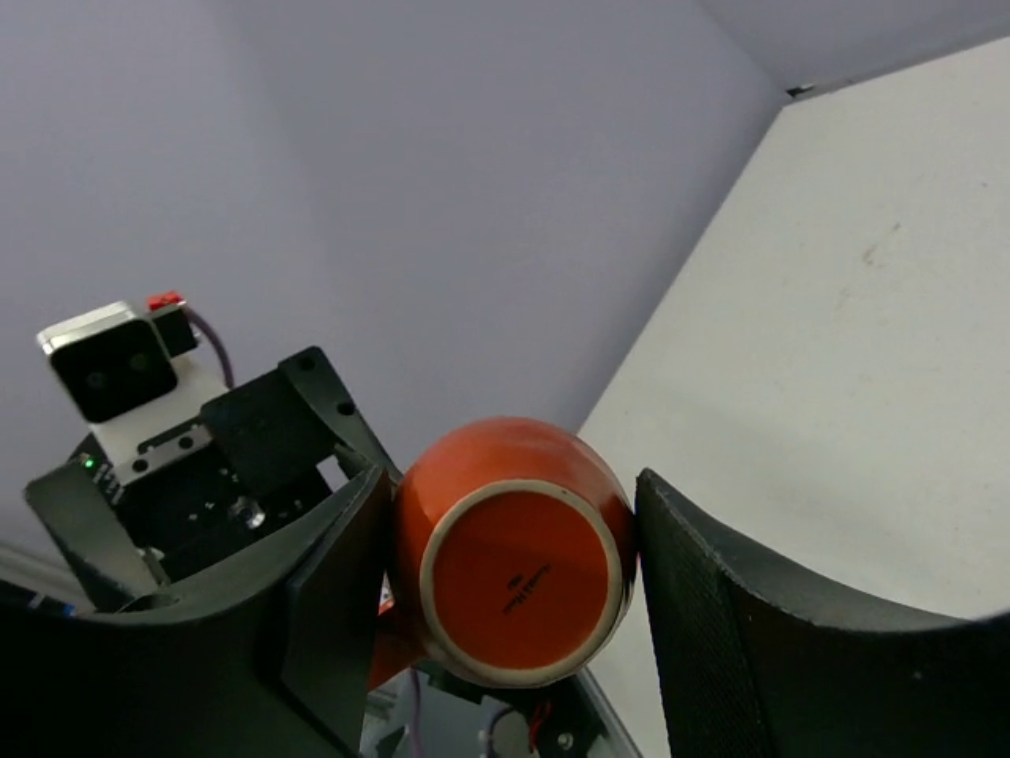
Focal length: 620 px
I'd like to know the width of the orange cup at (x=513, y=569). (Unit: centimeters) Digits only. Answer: 4.7
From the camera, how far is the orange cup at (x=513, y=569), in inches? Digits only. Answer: 4.5
